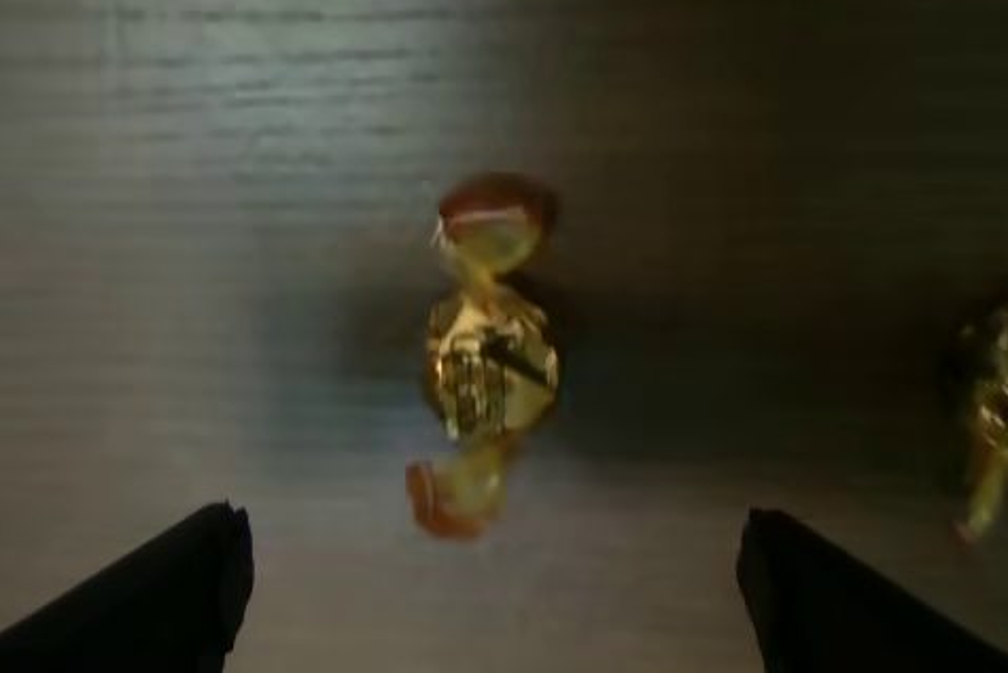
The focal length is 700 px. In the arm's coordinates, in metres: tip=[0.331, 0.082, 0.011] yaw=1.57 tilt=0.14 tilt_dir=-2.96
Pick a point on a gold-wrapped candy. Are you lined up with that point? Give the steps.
Gold-wrapped candy: at (487, 366)
Where the gripper would land: (509, 451)
Error right in the picture ~ -0.004 m
Error up in the picture ~ 0.015 m
Picture right, in the arm's axes = (cos(yaw), sin(yaw)) = (cos(1.57), sin(1.57)) = (0.001, 1.000)
Picture up, in the arm's axes = (-sin(yaw), cos(yaw)) = (-1.000, 0.001)
Move = error right * picture right + error up * picture up = -0.004 * (0.001, 1.000) + 0.015 * (-1.000, 0.001) = (-0.015, -0.004) m
New position = tip + move = (0.331, 0.082) + (-0.015, -0.004) = (0.316, 0.078) m
Length of the move = sqrt((-0.015)**2 + (-0.004)**2) = 0.016 m
Lined up (within 0.02 m)? 0.016 < 0.02, so yes
